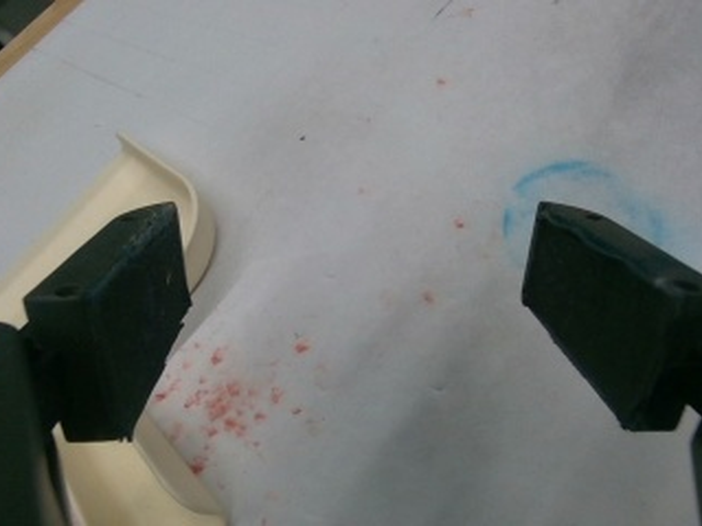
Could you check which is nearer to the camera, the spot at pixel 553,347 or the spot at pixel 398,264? The spot at pixel 553,347 is closer.
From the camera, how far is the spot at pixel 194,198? 0.180 metres or so.
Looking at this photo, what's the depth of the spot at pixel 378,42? The spot at pixel 378,42 sits about 0.225 metres away.
